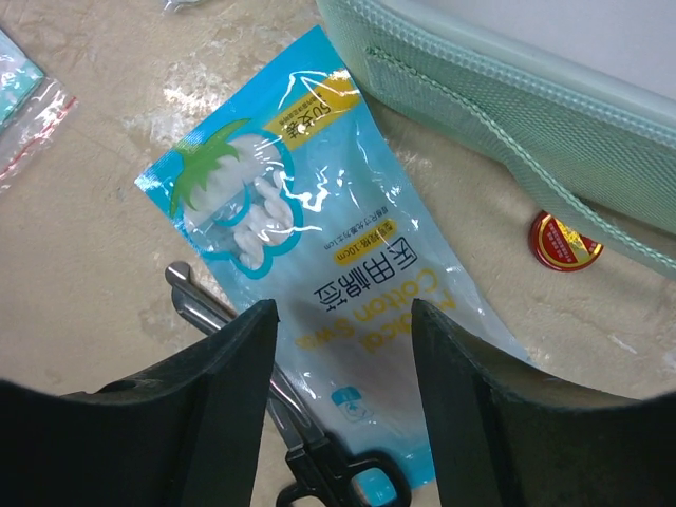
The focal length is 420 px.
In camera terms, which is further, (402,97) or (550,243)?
(550,243)

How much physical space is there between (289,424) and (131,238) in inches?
4.25

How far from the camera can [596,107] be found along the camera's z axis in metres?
0.076

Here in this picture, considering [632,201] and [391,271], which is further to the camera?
[391,271]

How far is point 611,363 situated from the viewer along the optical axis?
0.163 meters

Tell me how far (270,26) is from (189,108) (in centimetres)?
4.6

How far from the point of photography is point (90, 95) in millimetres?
176

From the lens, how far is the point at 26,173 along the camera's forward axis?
0.607 ft

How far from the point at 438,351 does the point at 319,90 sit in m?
0.096

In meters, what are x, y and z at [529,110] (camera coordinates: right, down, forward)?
(0.038, -0.031, 0.086)

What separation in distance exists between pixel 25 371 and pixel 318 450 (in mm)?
148

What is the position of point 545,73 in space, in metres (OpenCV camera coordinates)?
(0.037, -0.034, 0.075)

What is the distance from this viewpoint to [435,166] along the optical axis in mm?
161

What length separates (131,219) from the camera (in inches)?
7.14

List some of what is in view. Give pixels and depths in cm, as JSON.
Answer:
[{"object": "blue cotton-swab packet", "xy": [306, 211], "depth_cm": 15.1}, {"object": "kit wall", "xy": [496, 74], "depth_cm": 7.8}, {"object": "red cap", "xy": [565, 241], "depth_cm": 15.1}]

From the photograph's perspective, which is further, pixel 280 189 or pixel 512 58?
pixel 280 189

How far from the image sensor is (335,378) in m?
0.174

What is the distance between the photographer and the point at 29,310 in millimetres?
195
